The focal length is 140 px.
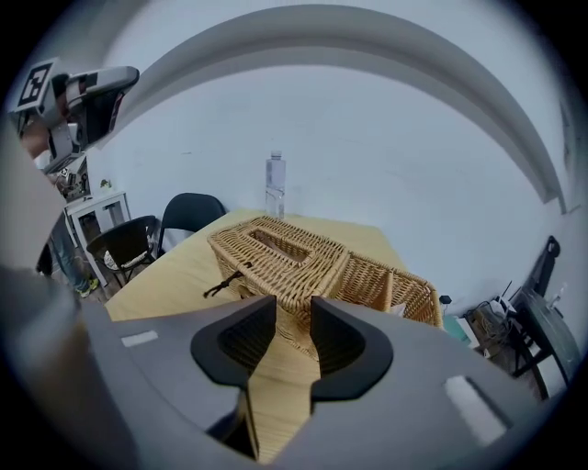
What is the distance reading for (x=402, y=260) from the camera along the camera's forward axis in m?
0.533

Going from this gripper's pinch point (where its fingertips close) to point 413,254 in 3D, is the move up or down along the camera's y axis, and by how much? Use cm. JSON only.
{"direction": "down", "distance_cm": 6.0}

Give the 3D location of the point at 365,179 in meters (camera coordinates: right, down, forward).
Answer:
(0.252, -0.183, 0.453)

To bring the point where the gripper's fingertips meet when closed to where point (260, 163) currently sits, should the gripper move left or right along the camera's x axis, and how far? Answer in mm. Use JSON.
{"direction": "left", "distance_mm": 127}

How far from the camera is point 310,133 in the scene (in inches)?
16.80

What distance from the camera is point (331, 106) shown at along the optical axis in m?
0.374

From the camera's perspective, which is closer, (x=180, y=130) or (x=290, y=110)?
(x=290, y=110)

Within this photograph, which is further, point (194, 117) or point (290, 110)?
point (194, 117)

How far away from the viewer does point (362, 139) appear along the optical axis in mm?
402

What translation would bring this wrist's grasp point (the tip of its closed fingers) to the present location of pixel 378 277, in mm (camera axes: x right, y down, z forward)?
(129, 17, 74)

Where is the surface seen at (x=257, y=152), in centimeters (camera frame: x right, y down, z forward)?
(-14.4, -29.6, 48.1)

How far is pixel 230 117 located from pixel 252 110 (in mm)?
100

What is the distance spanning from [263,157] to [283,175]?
15.0 centimetres

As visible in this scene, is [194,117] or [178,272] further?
[194,117]

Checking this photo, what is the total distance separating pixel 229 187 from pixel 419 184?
0.777 metres

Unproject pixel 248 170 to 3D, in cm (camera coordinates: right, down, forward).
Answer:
(-18.7, -23.9, 51.3)

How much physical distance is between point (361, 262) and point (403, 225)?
18.17 inches

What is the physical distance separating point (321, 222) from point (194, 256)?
0.406m

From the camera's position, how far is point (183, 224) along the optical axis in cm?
56.9

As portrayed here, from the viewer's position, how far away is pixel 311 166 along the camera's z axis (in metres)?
0.469

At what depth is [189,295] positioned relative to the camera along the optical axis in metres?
0.203

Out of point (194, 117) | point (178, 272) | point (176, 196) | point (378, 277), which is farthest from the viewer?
point (176, 196)

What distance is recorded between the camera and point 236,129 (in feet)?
1.492

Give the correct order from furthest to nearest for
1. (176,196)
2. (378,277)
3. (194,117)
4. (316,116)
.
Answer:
(176,196) > (194,117) > (316,116) > (378,277)

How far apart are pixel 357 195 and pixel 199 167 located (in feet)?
2.277

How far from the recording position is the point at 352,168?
0.448 meters

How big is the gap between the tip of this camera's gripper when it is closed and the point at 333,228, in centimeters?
38.9
